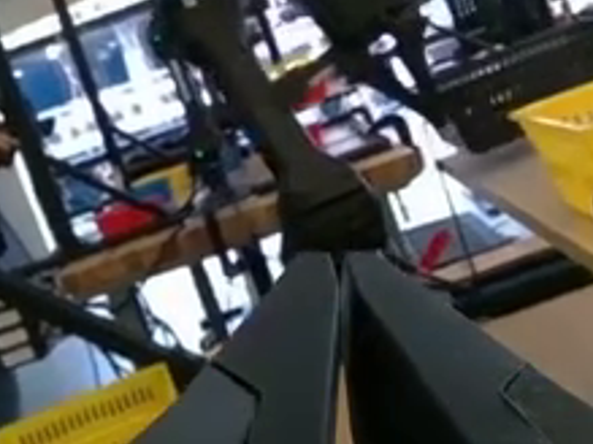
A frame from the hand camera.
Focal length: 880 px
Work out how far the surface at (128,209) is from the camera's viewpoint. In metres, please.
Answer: 2.430 metres
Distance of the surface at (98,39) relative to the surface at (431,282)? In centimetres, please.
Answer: 279.7 centimetres
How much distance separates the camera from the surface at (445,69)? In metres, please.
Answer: 0.652 metres
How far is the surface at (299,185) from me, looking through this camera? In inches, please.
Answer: 30.0 inches
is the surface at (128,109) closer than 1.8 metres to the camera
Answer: No
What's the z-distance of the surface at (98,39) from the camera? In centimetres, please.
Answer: 340.8 centimetres
